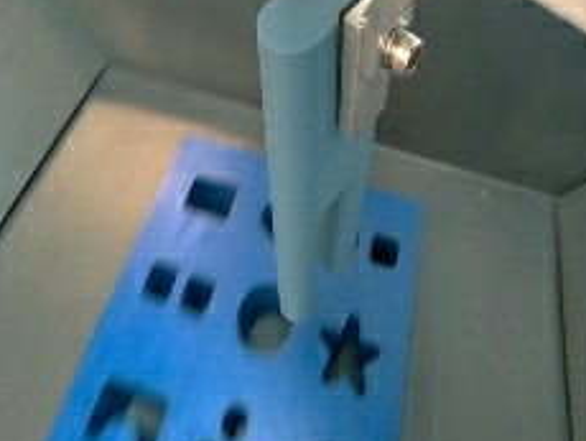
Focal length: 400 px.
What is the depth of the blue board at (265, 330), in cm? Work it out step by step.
True span ≈ 22.7 cm
Endpoints: (106, 314), (405, 345)
Apparent span = √((405 − 106)² + (345 − 314)²) = 301 px
Depth = focal length × true span ÷ apparent span = 400 × 22.7 ÷ 301 = 30.2 cm
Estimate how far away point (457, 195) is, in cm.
41.1
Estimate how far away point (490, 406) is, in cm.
31.9
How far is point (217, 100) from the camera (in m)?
0.47
